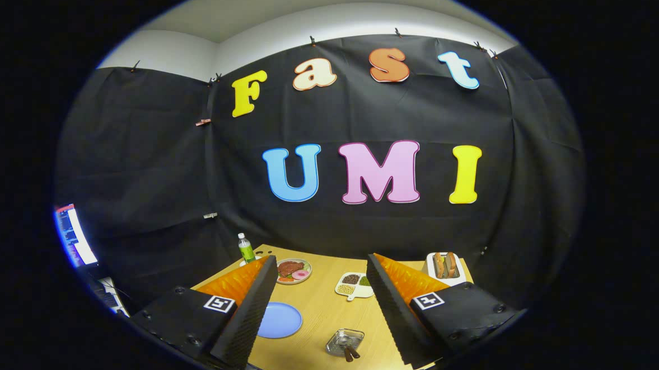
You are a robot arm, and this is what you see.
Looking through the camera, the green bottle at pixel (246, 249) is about 770 mm away.
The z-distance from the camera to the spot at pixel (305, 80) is 809 mm.
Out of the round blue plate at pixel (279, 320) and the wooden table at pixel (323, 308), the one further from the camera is the wooden table.
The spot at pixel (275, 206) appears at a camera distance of 975 mm.
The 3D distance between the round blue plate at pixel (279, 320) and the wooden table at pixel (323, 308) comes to 167 mm.
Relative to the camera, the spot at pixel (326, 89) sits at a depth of 786 mm.
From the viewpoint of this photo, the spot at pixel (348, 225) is 861 mm away.
